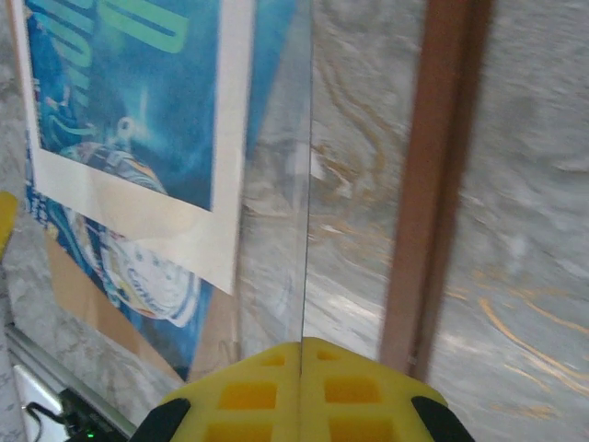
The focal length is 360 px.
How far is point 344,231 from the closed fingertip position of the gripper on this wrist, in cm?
9.8

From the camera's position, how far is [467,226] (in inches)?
5.87

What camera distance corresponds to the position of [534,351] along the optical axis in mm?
144

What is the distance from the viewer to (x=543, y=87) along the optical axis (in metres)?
0.126

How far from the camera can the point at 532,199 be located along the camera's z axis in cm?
13.4

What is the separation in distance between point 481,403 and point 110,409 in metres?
0.411

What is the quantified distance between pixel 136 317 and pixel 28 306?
286mm

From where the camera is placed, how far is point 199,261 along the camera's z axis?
255 mm

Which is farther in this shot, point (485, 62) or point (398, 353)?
point (398, 353)

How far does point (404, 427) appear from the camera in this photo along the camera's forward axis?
0.181ft

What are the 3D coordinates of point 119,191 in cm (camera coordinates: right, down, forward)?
(-14.7, -2.5, 29.9)

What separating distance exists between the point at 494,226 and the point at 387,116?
0.210 ft

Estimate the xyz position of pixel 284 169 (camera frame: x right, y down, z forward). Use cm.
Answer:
(-0.6, -2.8, 19.8)

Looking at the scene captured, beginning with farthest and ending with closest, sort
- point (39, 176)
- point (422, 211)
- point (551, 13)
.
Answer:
point (39, 176) > point (422, 211) > point (551, 13)

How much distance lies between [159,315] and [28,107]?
0.262 metres

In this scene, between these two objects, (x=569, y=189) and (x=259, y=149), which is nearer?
(x=569, y=189)

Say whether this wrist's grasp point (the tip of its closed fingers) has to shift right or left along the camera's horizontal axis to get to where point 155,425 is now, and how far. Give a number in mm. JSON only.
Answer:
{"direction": "left", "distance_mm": 23}

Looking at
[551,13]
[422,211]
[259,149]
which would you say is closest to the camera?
[551,13]

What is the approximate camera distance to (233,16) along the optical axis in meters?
0.195

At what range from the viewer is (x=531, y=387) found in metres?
0.147

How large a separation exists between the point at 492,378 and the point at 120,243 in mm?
292

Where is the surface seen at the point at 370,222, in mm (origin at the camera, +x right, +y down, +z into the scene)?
(36, 0, 174)

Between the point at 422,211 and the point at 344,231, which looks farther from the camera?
the point at 344,231

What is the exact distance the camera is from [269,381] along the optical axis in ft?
0.232

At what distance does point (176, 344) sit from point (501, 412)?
0.236 m

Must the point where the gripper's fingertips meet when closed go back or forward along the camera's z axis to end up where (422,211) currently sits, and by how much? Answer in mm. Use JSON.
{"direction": "forward", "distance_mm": 62}

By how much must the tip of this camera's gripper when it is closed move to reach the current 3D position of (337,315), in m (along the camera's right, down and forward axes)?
(0.022, 0.016, 0.103)
